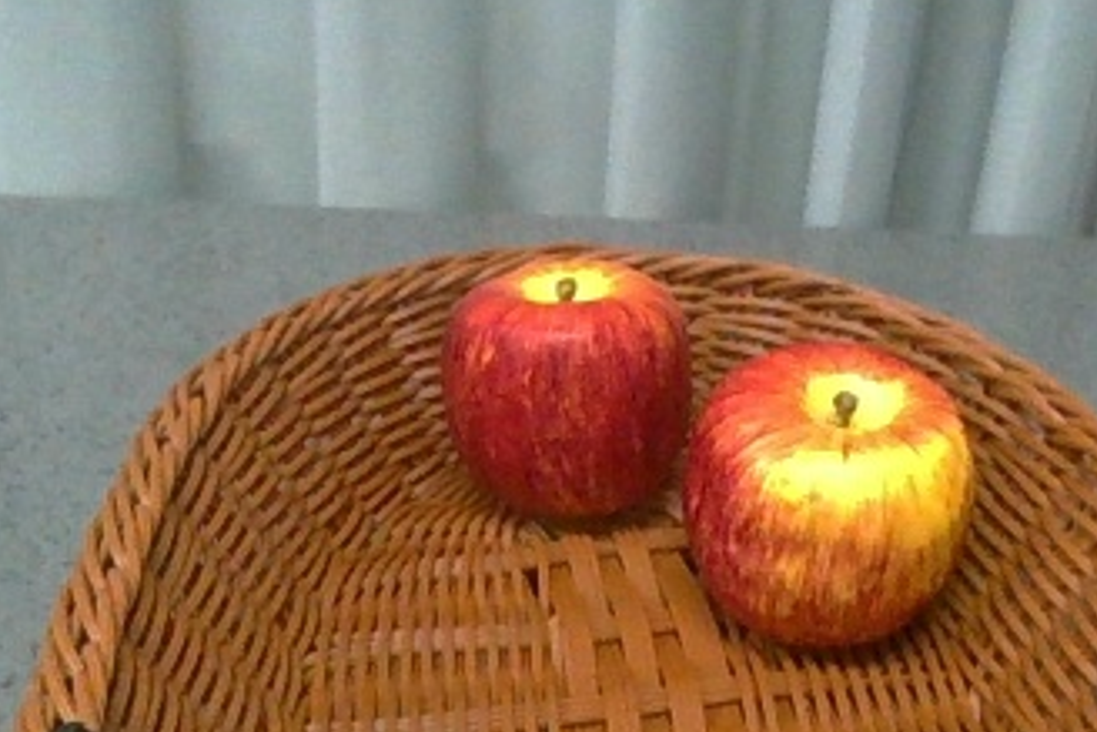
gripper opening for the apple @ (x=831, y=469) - 0.07 metres
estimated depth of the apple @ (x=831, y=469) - 0.31 metres
